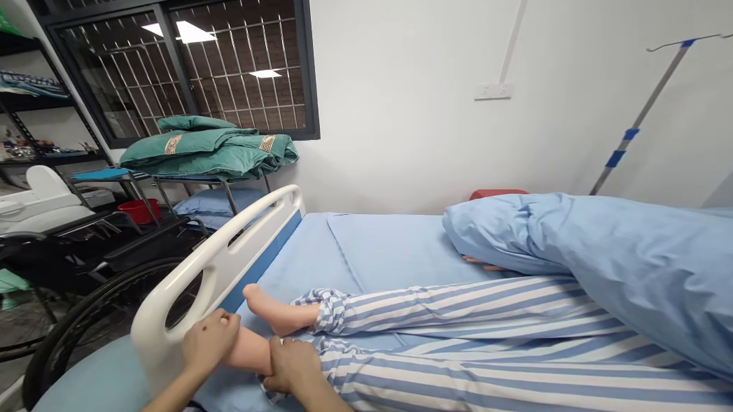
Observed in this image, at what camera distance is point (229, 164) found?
884 millimetres

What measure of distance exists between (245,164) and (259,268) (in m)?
0.669

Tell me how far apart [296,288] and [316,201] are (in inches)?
42.04

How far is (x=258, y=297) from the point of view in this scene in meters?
0.447

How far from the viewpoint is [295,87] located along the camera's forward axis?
1.798 metres

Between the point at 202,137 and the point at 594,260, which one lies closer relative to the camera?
the point at 594,260

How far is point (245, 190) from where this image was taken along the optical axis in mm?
1544

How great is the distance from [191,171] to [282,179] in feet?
1.916

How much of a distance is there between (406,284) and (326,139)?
1.346 m

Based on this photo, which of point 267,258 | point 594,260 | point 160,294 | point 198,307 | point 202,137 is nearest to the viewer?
point 160,294

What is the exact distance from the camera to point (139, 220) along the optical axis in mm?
1321

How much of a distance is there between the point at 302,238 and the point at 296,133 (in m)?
0.995

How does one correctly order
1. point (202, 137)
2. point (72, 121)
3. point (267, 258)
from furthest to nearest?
point (72, 121), point (202, 137), point (267, 258)

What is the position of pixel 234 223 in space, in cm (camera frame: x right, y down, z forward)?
(-34.0, 6.2, 51.0)

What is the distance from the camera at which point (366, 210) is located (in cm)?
166.2

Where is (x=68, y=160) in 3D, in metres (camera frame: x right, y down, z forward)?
(-2.592, -0.526, 1.408)

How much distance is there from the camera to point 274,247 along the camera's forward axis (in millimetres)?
750

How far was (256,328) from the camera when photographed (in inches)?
20.67

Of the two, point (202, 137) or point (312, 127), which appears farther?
point (312, 127)

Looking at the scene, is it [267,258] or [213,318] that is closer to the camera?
[213,318]

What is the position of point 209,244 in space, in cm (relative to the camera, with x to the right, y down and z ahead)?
(-34.9, 11.4, 43.4)

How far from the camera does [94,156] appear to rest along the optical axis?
144.5 centimetres

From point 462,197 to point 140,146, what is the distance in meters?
1.946
